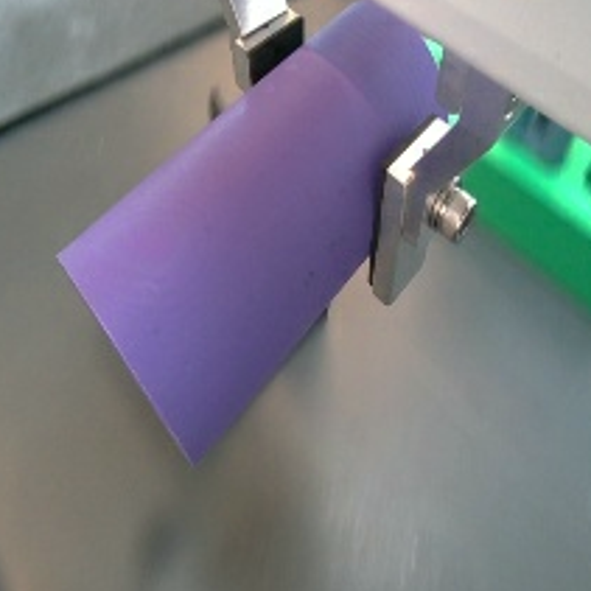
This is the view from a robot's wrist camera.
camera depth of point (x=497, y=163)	33 cm
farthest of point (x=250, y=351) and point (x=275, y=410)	point (x=275, y=410)
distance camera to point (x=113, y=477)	25 cm
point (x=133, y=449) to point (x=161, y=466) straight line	2 cm
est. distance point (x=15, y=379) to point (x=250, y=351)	23 cm
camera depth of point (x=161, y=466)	26 cm
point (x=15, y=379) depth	28 cm
